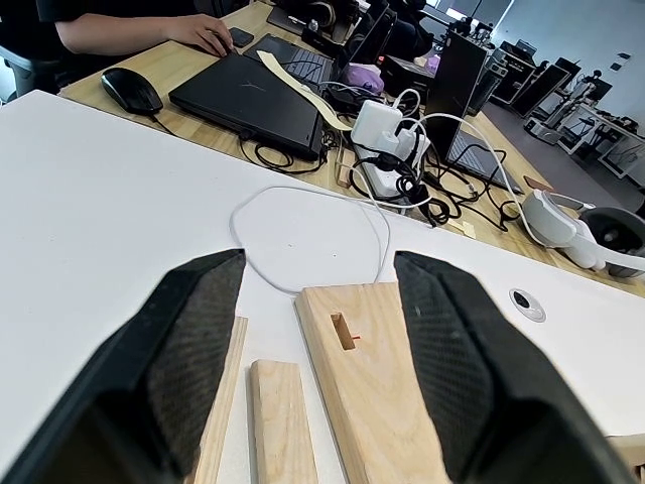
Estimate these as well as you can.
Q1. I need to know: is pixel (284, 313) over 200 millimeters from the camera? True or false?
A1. true

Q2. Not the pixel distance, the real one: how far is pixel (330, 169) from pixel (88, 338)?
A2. 422 millimeters

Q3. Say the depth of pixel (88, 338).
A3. 224 millimeters

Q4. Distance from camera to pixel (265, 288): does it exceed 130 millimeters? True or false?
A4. true

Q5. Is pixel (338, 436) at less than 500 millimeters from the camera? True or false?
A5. true

